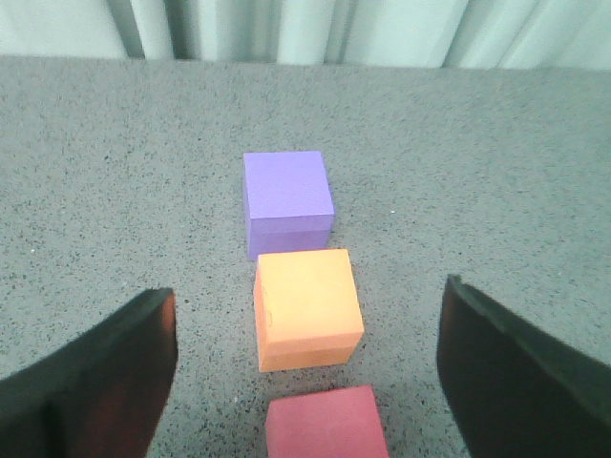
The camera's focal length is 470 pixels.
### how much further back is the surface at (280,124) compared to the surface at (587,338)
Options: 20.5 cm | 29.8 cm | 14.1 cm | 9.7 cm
9.7 cm

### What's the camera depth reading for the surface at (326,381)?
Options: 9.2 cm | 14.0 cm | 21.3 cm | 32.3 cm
32.3 cm

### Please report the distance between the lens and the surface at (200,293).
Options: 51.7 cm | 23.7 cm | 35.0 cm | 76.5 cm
35.0 cm

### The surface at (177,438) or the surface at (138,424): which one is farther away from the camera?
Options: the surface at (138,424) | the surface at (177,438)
the surface at (177,438)

